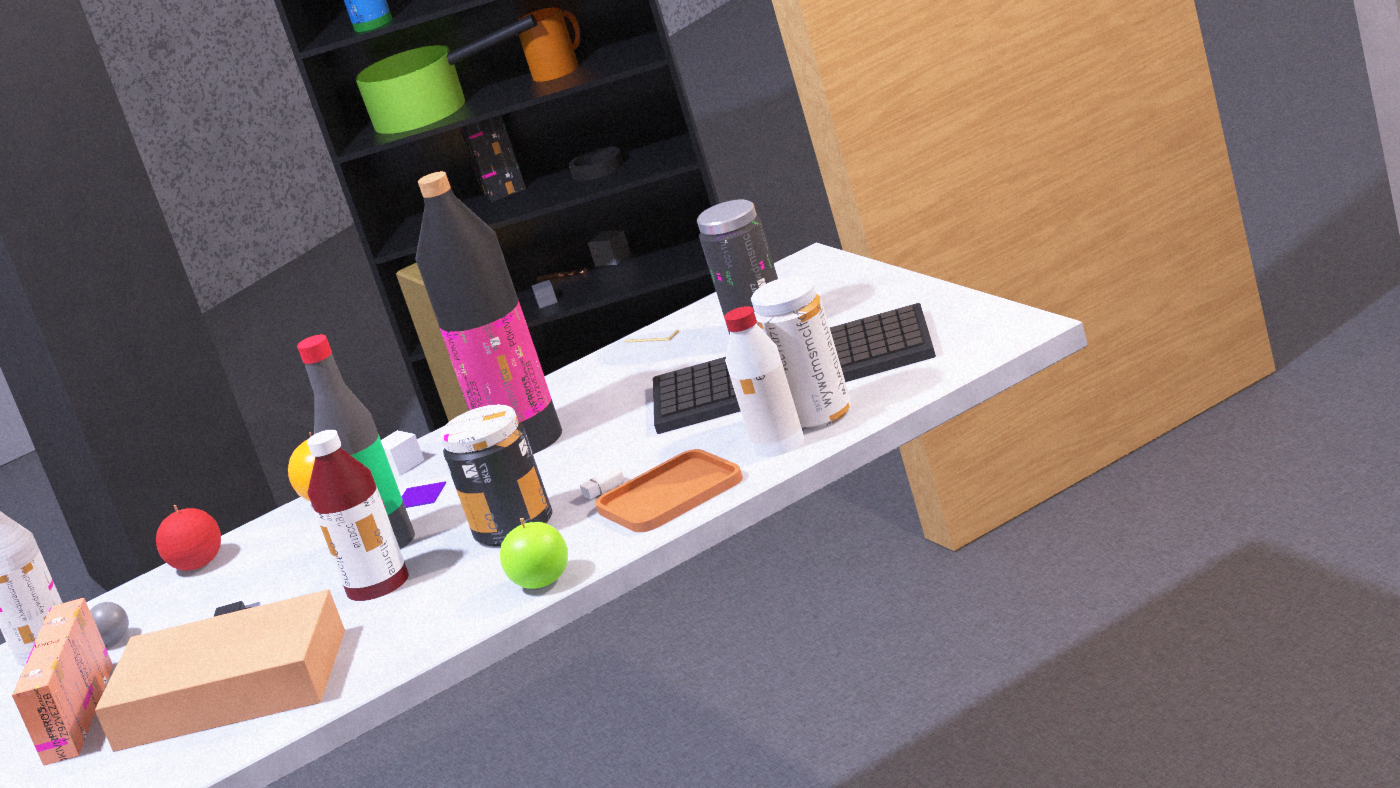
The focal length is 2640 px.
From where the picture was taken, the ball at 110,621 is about 2.64 metres away.
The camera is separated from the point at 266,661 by 2.41 metres.
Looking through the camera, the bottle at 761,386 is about 2.59 metres away.
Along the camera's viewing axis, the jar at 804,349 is 2.61 metres out.
